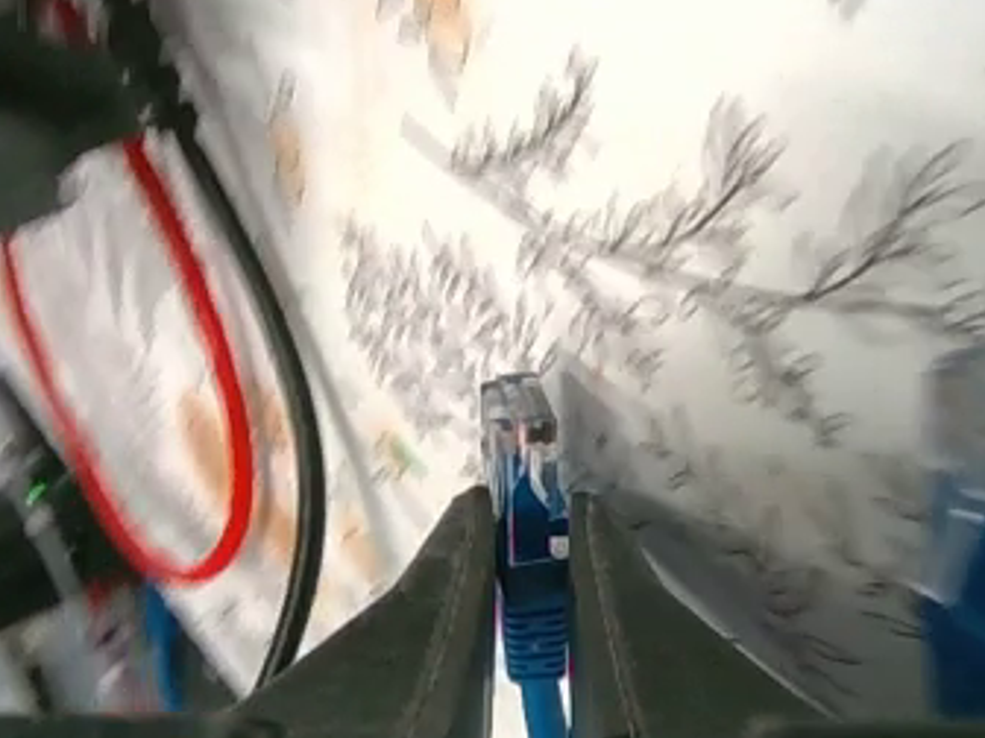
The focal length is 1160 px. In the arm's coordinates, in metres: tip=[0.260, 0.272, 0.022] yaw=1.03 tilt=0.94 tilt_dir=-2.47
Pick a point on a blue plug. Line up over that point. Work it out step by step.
Blue plug: pixel (523, 458)
Going straight down, the gripper lands at: (597, 490)
Gap right in the image: about 0.000 m
Gap up in the image: about 0.012 m
Image right, in the arm's axes = (cos(yaw), sin(yaw)) = (cos(1.03), sin(1.03)) = (0.515, 0.857)
Image up, in the arm's axes = (-sin(yaw), cos(yaw)) = (-0.857, 0.515)
Move = gap right * image right + gap up * image up = 0.000 * (0.515, 0.857) + 0.012 * (-0.857, 0.515) = (-0.010, 0.006) m
Goal = tip + move = (0.260, 0.272) + (-0.010, 0.006) = (0.250, 0.278) m
Distance to move = sqrt((-0.010)^2 + 0.006^2) = 0.012 m
Lined up already (within 0.02 m)? 0.012 < 0.02, so yes
